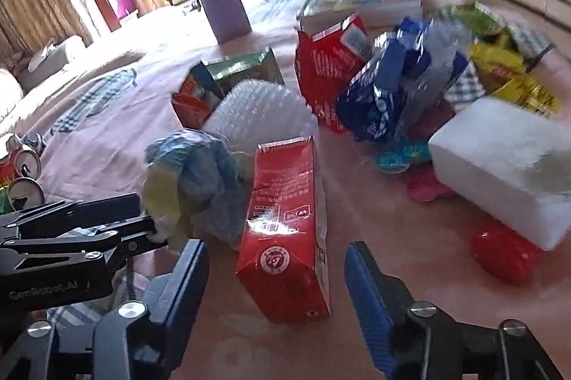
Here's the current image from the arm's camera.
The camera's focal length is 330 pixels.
If sunlight bounced off a mirror at the blue wrapper and landed on the white foam block located at column 516, row 170, which way in the frame would the reflected light travel, right or left? -> right
Copying the photo's arrangement of the blue wrapper and the white foam block located at column 516, row 170 onto a shelf, which side would the blue wrapper occupy, right or left? -> left
If the lens is focused on the white foam block located at column 516, row 170, should I tell the photographer to turn the focus nearer or farther to sharpen the blue wrapper? -> farther
To crop the white foam block located at column 516, row 170 out of the photo while keeping the blue wrapper, which edge should you trim from: top or bottom? -> bottom
Subtracting the camera distance of the white foam block located at column 516, row 170 from that of the blue wrapper, is the result negative or positive? -> positive
